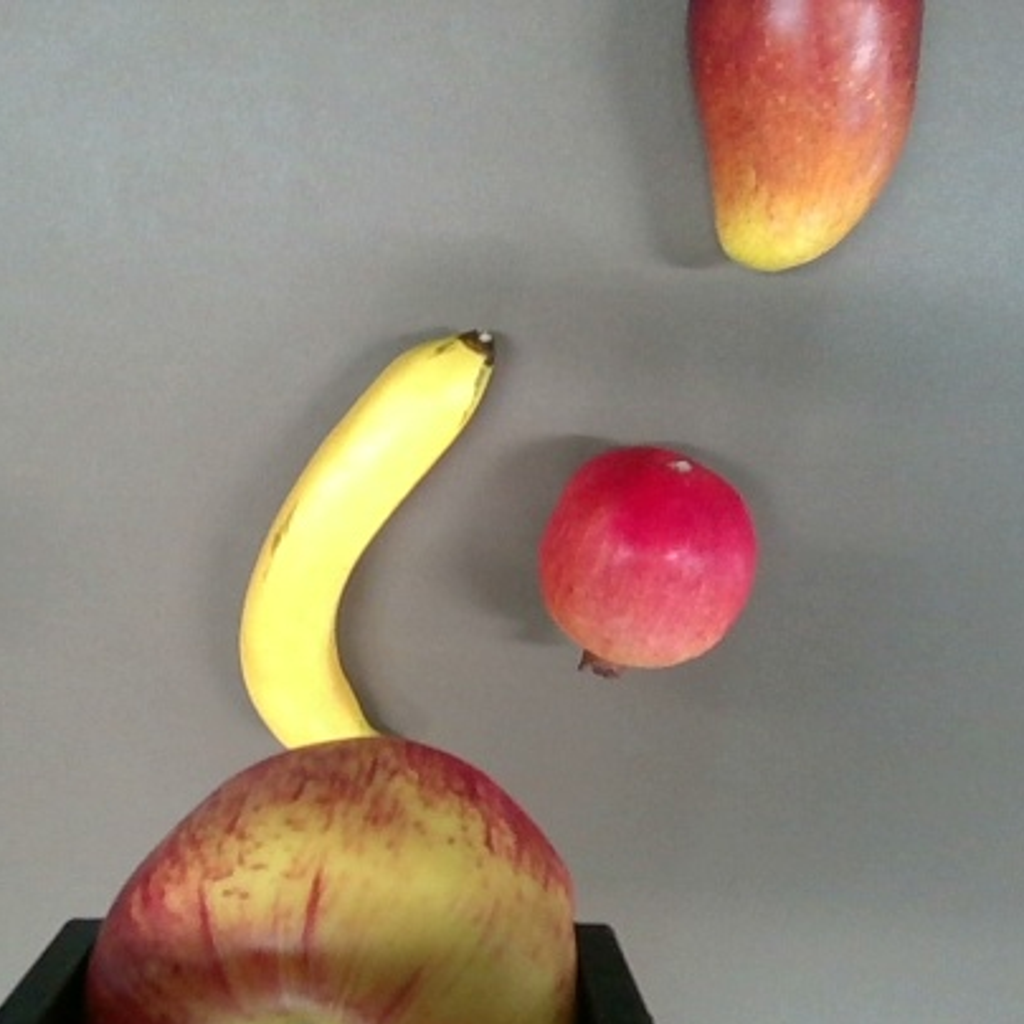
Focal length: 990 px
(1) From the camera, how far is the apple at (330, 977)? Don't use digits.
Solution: One hundred nineteen millimetres
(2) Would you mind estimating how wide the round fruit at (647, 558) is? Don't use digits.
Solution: Seventy-five millimetres
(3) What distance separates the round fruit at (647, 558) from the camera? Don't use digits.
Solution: Three hundred thirty millimetres
